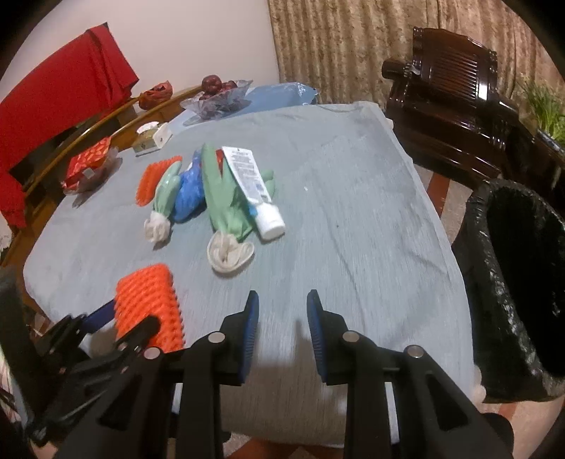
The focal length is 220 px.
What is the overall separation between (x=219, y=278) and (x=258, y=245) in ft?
0.179

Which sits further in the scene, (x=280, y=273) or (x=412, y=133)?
(x=412, y=133)

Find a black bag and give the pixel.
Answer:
[512,282]

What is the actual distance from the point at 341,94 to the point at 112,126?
209.0cm

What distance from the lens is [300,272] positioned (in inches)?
8.01

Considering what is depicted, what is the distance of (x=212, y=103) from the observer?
55.9cm

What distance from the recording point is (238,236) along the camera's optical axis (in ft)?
0.740

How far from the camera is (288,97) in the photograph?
0.670 metres

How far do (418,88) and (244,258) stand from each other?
179.2 cm

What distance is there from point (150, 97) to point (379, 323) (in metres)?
1.608

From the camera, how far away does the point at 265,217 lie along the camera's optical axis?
0.727 feet

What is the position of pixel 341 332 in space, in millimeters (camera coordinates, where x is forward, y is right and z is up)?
(84, 25, -39)

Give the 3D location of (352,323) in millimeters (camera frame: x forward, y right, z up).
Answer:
(162, 57, -68)

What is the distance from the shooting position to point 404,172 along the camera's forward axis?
0.813ft

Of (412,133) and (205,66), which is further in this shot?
(205,66)

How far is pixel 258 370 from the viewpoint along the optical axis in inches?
5.89

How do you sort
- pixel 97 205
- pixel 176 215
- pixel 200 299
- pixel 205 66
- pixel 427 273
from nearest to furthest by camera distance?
1. pixel 427 273
2. pixel 200 299
3. pixel 176 215
4. pixel 97 205
5. pixel 205 66

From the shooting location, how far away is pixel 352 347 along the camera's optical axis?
0.237ft

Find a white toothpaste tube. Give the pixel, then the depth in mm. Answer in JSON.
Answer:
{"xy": [253, 187], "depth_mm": 247}
